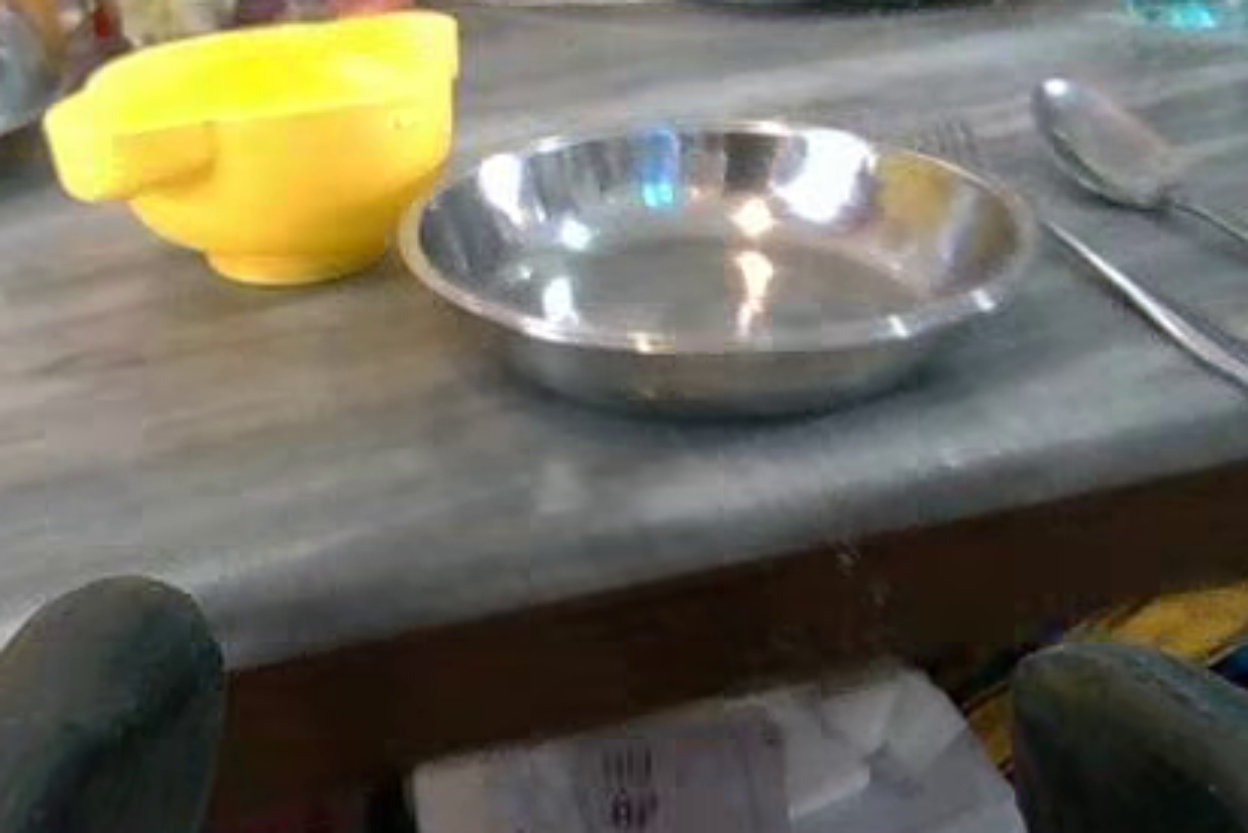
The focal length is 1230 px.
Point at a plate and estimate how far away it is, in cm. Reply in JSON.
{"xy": [719, 243], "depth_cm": 34.3}
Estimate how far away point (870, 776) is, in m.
0.82
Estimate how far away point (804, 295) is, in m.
0.33
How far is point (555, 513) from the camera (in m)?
0.26
